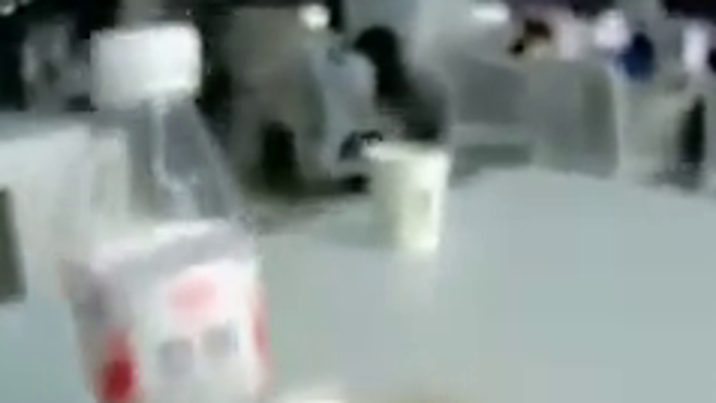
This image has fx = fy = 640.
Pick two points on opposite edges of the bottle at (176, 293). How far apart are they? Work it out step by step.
True size ≈ 5.6 cm
Opposite edges: (74, 311), (258, 280)
Size in pixels = √((258 - 74)² + (311 - 280)²) = 187 px
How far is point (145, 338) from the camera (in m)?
0.174
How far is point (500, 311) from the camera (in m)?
0.409
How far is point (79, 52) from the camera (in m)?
5.032
